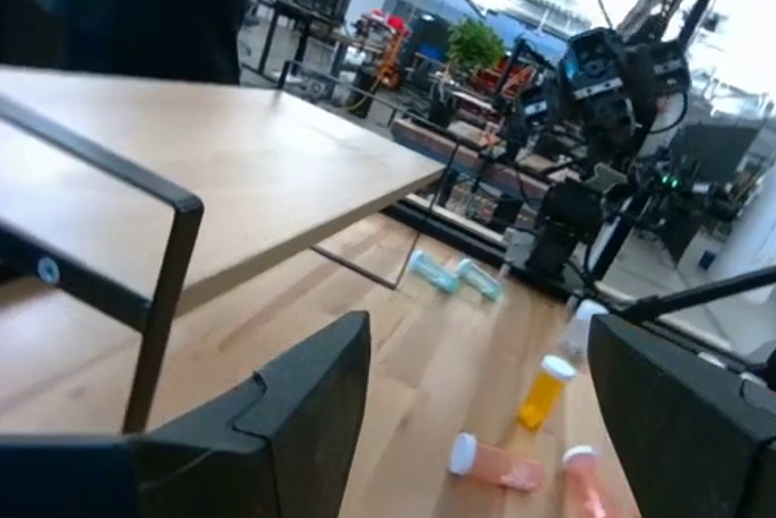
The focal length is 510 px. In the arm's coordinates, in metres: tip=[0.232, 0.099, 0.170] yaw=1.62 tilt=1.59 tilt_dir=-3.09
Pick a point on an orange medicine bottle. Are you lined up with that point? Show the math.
Orange medicine bottle: at (557, 373)
Spot straight below the gripper: below the picture
Offset right in the picture ~ 0.141 m
Offset up in the picture ~ 0.254 m
Picture right, in the arm's axes = (cos(yaw), sin(yaw)) = (cos(1.62), sin(1.62)) = (-0.049, 0.999)
Picture up, in the arm's axes = (-sin(yaw), cos(yaw)) = (-0.999, -0.049)
Move = offset right * picture right + offset up * picture up = 0.141 * (-0.049, 0.999) + 0.254 * (-0.999, -0.049) = (-0.261, 0.128) m
Goal = tip + move = (0.232, 0.099) + (-0.261, 0.128) = (-0.029, 0.227) m
Distance to move = sqrt((-0.261)**2 + 0.128**2) = 0.291 m
Lined up (within 0.02 m)? 0.291 >= 0.02, so no
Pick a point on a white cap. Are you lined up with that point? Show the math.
White cap: at (466, 442)
Spot straight below the gripper: below the picture
Offset right in the picture ~ 0.075 m
Offset up in the picture ~ 0.186 m
Picture right, in the arm's axes = (cos(yaw), sin(yaw)) = (cos(1.62), sin(1.62)) = (-0.049, 0.999)
Picture up, in the arm's axes = (-sin(yaw), cos(yaw)) = (-0.999, -0.049)
Move = offset right * picture right + offset up * picture up = 0.075 * (-0.049, 0.999) + 0.186 * (-0.999, -0.049) = (-0.189, 0.066) m
Goal = tip + move = (0.232, 0.099) + (-0.189, 0.066) = (0.043, 0.165) m
Distance to move = sqrt((-0.189)**2 + 0.066**2) = 0.200 m
Lined up (within 0.02 m)? 0.200 >= 0.02, so no
